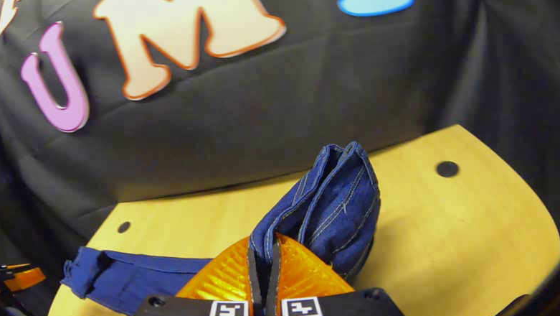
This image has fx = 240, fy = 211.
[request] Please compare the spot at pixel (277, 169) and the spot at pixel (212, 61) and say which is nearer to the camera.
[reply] spot at pixel (212, 61)
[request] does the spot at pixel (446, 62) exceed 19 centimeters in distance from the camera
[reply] Yep
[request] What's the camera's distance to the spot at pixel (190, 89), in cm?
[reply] 42.0
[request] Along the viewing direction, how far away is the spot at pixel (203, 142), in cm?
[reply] 48.9
